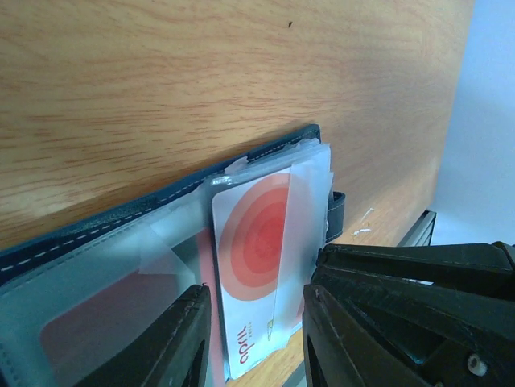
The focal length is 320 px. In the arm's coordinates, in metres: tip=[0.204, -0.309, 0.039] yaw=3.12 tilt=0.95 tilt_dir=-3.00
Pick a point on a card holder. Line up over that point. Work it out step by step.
Card holder: at (84, 288)
Spot straight below the gripper: (205, 277)
Gap right in the image ≈ -0.037 m
Gap up in the image ≈ 0.017 m (measured in the arm's xy plane; from this camera angle, the point appears below the landing spot)
Image right, in the arm's axes = (cos(yaw), sin(yaw)) = (cos(3.12), sin(3.12)) = (-1.000, 0.022)
Image up, in the arm's axes = (-sin(yaw), cos(yaw)) = (-0.022, -1.000)
Move = gap right * image right + gap up * image up = -0.037 * (-1.000, 0.022) + 0.017 * (-0.022, -1.000) = (0.037, -0.018) m
Target = tip + move = (0.204, -0.309) + (0.037, -0.018) = (0.241, -0.327) m
Length of the move = sqrt(0.037^2 + (-0.018)^2) = 0.041 m
Lined up before moving (within 0.02 m)? 0.041 >= 0.02, so no
